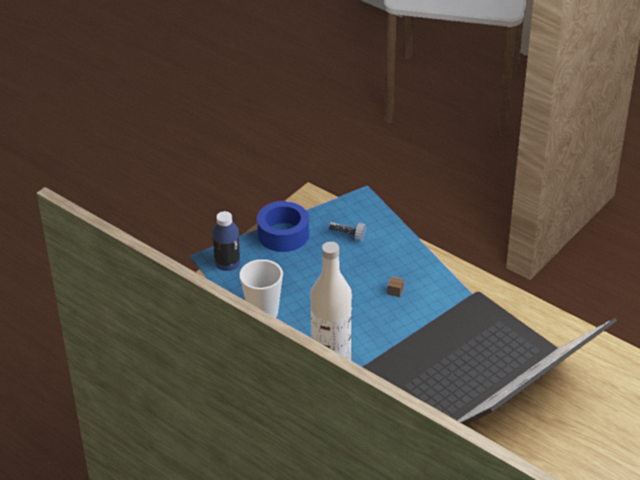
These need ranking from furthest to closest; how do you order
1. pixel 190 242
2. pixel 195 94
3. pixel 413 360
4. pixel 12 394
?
pixel 195 94 > pixel 190 242 > pixel 12 394 > pixel 413 360

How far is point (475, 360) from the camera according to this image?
281.9 cm

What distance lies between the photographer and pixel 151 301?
97.84 inches

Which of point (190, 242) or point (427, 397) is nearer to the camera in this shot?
point (427, 397)

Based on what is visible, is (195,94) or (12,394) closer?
(12,394)

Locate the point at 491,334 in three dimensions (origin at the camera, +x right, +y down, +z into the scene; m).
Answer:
(0.338, 0.186, 2.869)

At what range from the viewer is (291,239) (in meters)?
3.055

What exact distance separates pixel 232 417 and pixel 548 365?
0.568 meters

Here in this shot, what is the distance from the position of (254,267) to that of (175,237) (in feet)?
5.204

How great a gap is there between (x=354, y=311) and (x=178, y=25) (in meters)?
2.629

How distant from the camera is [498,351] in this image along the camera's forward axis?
283.6 centimetres

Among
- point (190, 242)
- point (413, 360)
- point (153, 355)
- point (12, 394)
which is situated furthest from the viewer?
point (190, 242)

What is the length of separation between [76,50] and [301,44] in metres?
0.807

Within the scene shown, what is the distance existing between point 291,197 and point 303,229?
16.9 cm

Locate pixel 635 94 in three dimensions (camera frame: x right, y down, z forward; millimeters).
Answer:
(1081, -498, 4981)

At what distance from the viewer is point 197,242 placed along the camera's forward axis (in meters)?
4.440

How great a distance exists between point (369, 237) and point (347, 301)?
1.411ft

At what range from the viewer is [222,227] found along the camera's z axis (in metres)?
2.968

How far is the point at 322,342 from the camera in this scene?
275.3 cm

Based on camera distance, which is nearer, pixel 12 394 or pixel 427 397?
pixel 427 397

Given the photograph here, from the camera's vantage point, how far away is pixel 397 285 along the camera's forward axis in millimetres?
2955

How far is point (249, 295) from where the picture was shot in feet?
9.402

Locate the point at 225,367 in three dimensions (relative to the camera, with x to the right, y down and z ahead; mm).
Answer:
(-159, 214, 2445)
